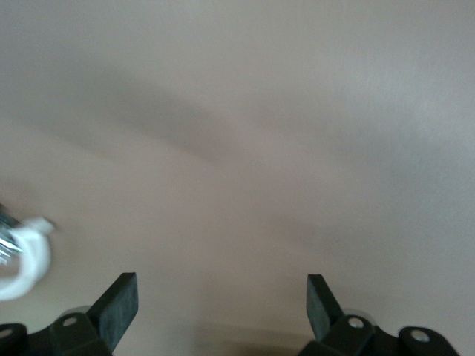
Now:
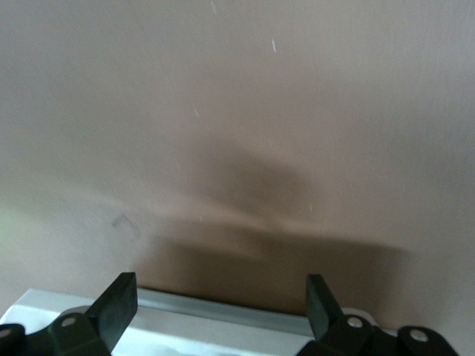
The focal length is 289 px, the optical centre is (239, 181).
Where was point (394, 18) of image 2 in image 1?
[357, 289]
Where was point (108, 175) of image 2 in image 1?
[212, 327]
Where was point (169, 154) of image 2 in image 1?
[252, 321]
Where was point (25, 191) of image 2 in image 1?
[150, 332]
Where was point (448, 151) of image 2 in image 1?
hidden
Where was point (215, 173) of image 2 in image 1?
[273, 330]
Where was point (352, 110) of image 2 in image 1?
hidden
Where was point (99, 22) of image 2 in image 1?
[236, 275]
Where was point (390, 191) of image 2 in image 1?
hidden
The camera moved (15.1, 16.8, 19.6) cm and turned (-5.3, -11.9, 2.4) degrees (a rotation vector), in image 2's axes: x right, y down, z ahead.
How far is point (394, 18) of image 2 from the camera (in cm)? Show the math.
Same point in image 1: (357, 289)
Lens distortion: small
Without the rotation = (357, 289) rotated by (5.3, 11.9, -2.4) degrees = (434, 263)
Parallax in y = 263 - 18 = 245 px
Pixels from centre = 263 - 181 = 82 px
Depth = (focal length * move down - pixels from centre * move ahead) / parallax = (289 * 16.8 - 82 * 19.6) / 245 = (4855.2 - 1607.2) / 245 = 3248 / 245 = 13.3 cm
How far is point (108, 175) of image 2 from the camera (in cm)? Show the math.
Same point in image 1: (212, 327)
Lens distortion: small
Without the rotation = (212, 327) rotated by (5.3, 11.9, -2.4) degrees = (278, 295)
Parallax in x = 278 - 108 = 170 px
Pixels from centre = 278 - 239 = 39 px
Depth = (focal length * move right - pixels from centre * move ahead) / parallax = (289 * 15.1 - 39 * 19.6) / 170 = (4363.9 - 764.4) / 170 = 3599.5 / 170 = 21.2 cm
